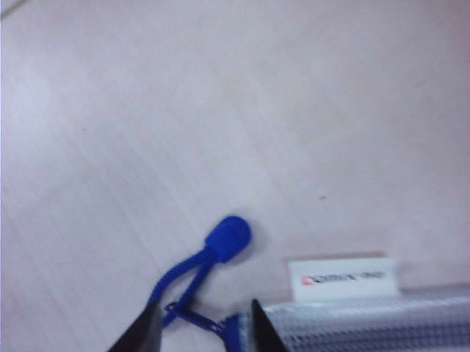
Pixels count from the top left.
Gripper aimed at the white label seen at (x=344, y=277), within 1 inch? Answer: no
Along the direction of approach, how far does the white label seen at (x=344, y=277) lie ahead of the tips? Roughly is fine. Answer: 0.03 meters
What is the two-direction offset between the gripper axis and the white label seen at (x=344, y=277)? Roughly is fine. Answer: right 0.05 meters, down 0.02 meters
